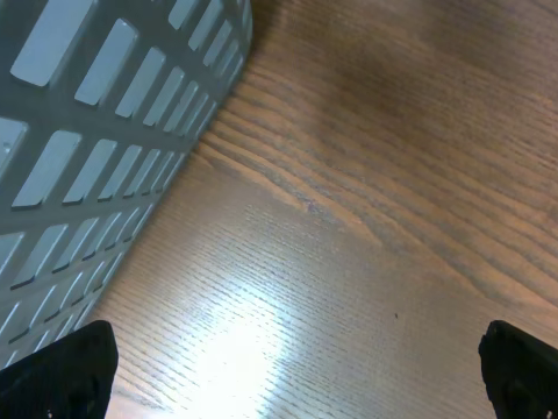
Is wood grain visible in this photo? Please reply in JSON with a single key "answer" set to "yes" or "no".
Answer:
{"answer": "yes"}
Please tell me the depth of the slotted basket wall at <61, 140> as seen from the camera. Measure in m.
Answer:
0.115 m
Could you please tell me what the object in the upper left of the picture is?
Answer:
A grey slotted plastic basket
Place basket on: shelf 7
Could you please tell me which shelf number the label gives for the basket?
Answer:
The label gives shelf 7 for the basket.
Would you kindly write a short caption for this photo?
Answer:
Slotted basket on a wooden surface
